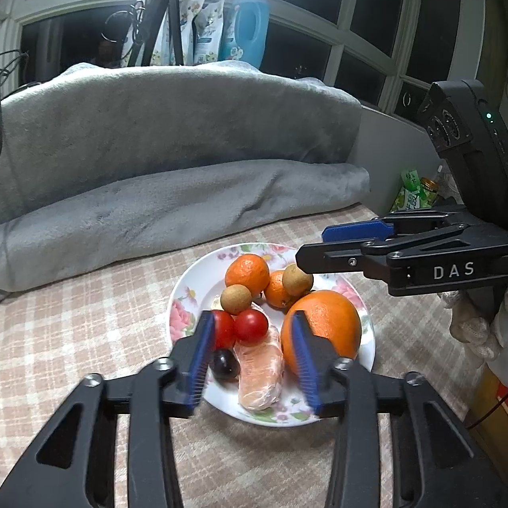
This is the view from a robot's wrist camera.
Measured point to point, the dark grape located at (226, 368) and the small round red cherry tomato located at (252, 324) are 37 mm apart.
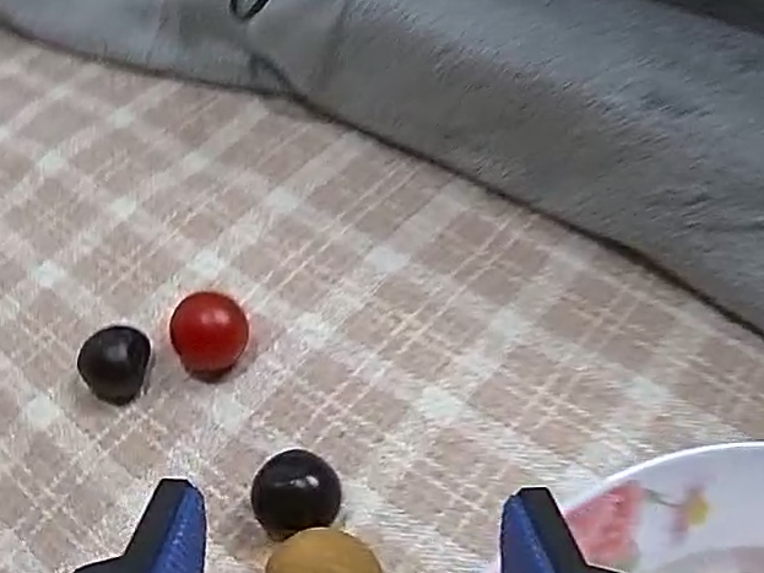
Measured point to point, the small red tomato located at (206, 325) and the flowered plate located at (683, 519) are 149 mm apart.
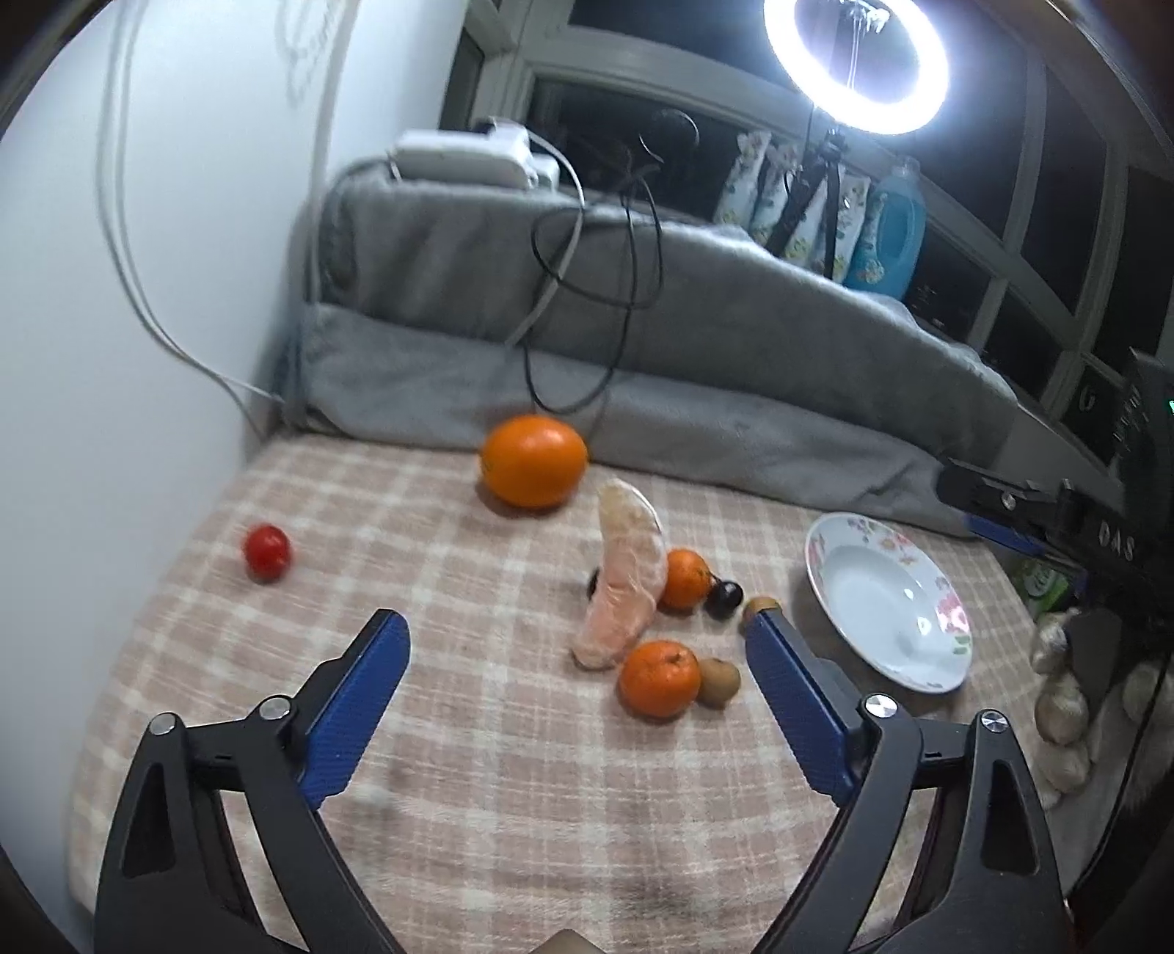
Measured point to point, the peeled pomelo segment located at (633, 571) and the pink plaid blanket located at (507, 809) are 144 mm apart.
